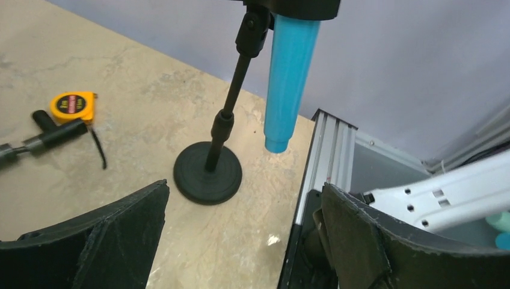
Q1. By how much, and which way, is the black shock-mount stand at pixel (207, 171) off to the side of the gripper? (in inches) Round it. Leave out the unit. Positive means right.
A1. -3

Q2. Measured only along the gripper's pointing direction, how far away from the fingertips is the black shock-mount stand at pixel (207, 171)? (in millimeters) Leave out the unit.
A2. 161

